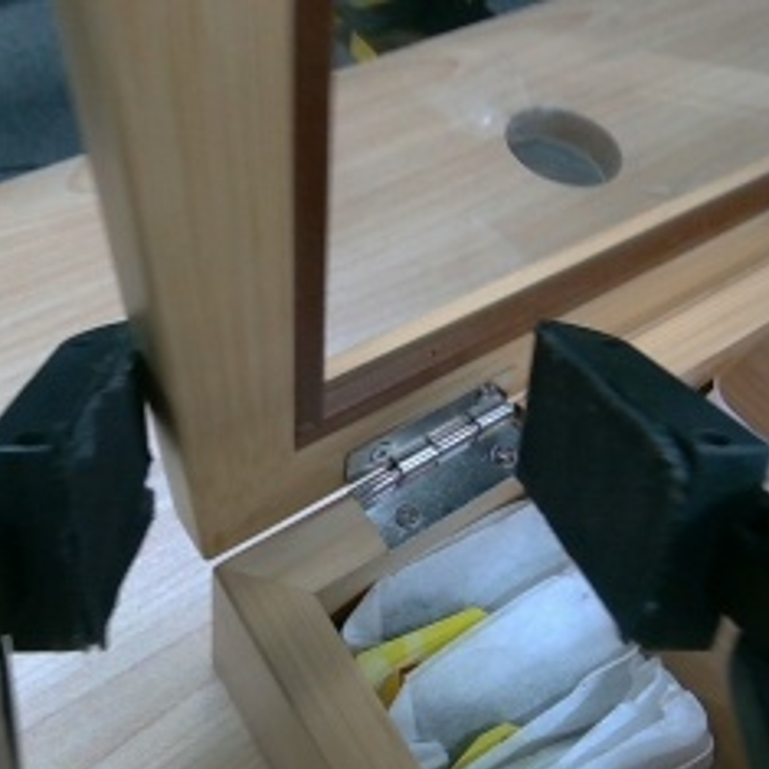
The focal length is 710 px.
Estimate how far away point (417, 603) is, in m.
0.140
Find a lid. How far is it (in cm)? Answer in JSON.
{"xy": [688, 116], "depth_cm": 32.1}
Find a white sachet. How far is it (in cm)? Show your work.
Pixel: (515, 662)
Opposite edges: (472, 628), (536, 716)
Apparent size = sqrt((536 - 472)^2 + (716 - 628)^2) = 109 px
Physical size ≈ 2.1 cm
Distance from the camera = focal length * physical size / apparent size = 710 * 2.1 / 109 = 13.7 cm
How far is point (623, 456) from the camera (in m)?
0.074
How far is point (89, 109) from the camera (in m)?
0.067
